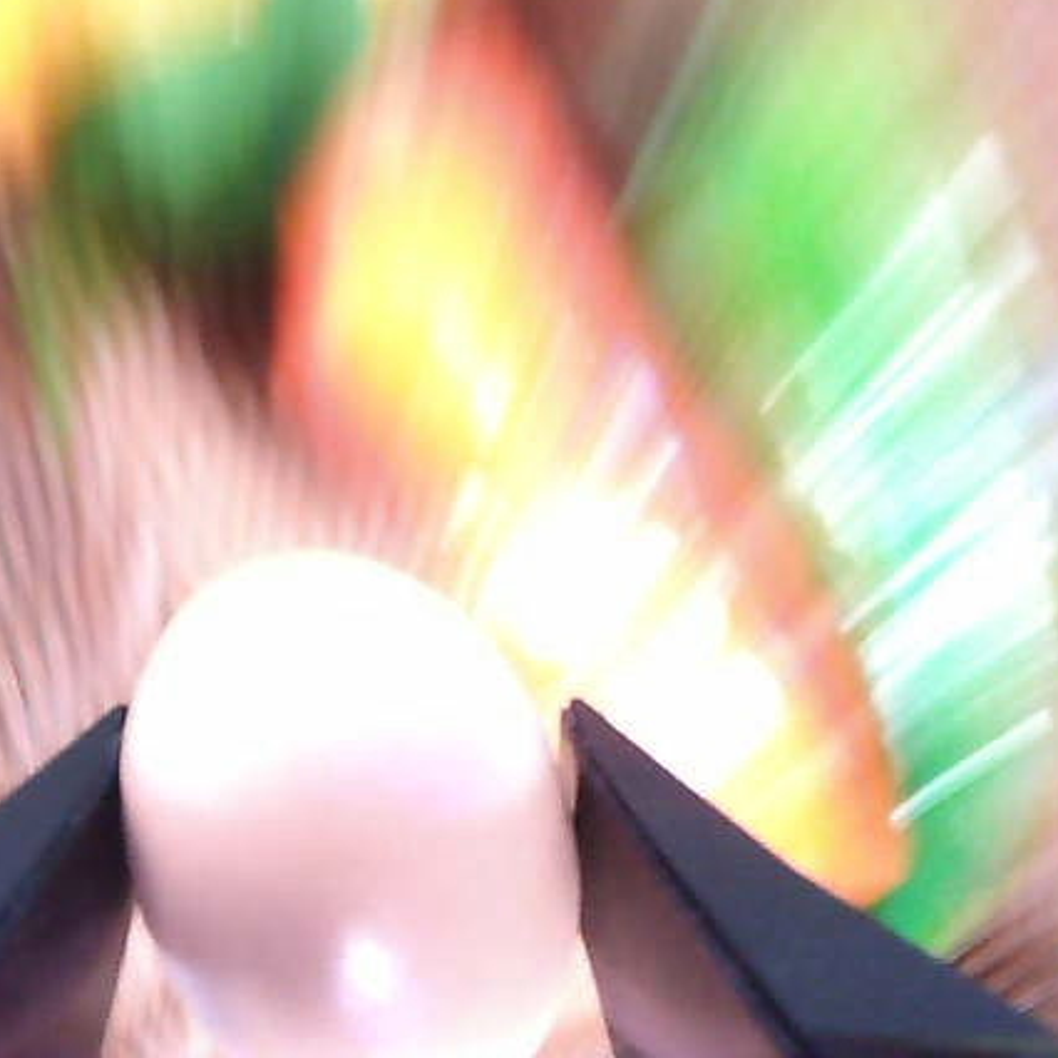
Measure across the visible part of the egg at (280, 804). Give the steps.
Actual span ≈ 4.0 cm
Edge pixels: (125, 804), (562, 804)
Span in pixels = 562 - 125 = 437 px
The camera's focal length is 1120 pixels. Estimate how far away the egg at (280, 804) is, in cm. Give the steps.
Distance = focal length · actual span / span in pixels = 1120 · 4.0 / 437 = 10.3 cm
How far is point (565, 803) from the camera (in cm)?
10.9
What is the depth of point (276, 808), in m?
0.095
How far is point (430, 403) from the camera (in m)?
0.164
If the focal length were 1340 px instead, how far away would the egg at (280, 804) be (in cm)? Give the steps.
Distance = focal length · actual span / span in pixels = 1340 · 4.0 / 437 = 12.3 cm
